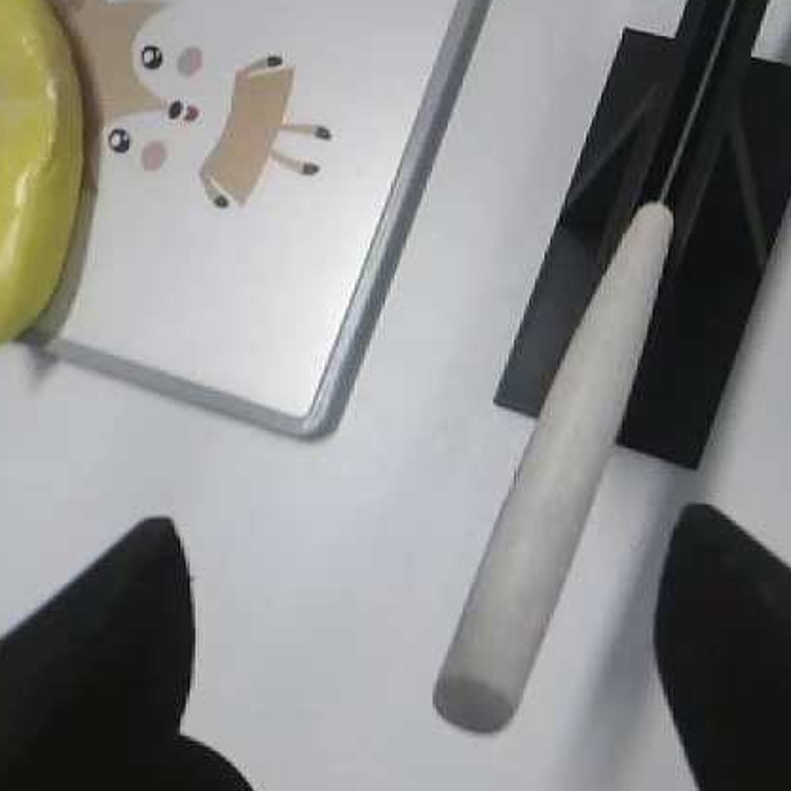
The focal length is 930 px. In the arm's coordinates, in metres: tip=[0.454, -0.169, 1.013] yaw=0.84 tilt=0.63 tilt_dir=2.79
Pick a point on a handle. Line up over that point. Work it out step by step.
Handle: pixel (535, 535)
Spot straight below the gripper: (518, 570)
Error right in the picture ≈ 0.003 m
Error up in the picture ≈ 0.007 m
Picture right, in the arm's axes = (cos(yaw), sin(yaw)) = (cos(0.84), sin(0.84)) = (0.667, 0.745)
Picture up, in the arm's axes = (-sin(yaw), cos(yaw)) = (-0.745, 0.667)
Move = error right × picture right + error up × picture up = 0.003 × (0.667, 0.745) + 0.007 × (-0.745, 0.667) = (-0.003, 0.007) m
New position = tip + move = (0.454, -0.169) + (-0.003, 0.007) = (0.451, -0.162) m
Distance to move = √((-0.003)² + 0.007²) = 0.008 m
Lined up before moving (within 0.02 m)? 0.008 < 0.02, so yes
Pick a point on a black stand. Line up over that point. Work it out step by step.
Black stand: pixel (721, 251)
Spot straight below the gripper: (518, 570)
Error right in the picture ≈ 0.053 m
Error up in the picture ≈ 0.104 m
Picture right, in the arm's axes = (cos(yaw), sin(yaw)) = (cos(0.84), sin(0.84)) = (0.667, 0.745)
Picture up, in the arm's axes = (-sin(yaw), cos(yaw)) = (-0.745, 0.667)
Move = error right × picture right + error up × picture up = 0.053 × (0.667, 0.745) + 0.104 × (-0.745, 0.667) = (-0.042, 0.109) m
New position = tip + move = (0.454, -0.169) + (-0.042, 0.109) = (0.412, -0.060) m
Distance to move = √((-0.042)² + 0.109²) = 0.117 m
Lined up before moving (within 0.02 m)? 0.117 ≥ 0.02, so no
